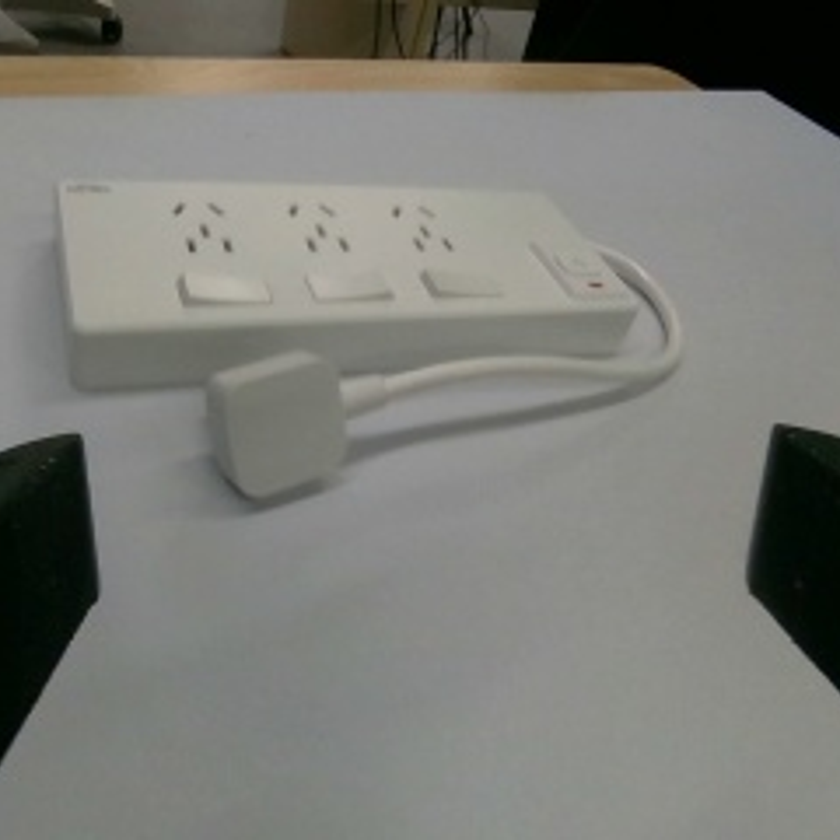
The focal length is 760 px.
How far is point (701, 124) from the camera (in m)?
0.544
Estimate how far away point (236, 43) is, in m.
2.264
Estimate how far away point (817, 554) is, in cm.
8.5
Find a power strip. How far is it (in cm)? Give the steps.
Location: (386, 278)
Edge pixels: (64, 283), (621, 283)
Size in pixels = 621 - 64 = 557 px
True size: about 20.8 cm
Depth = focal length * true size / size in pixels = 760 * 20.8 / 557 = 28.4 cm
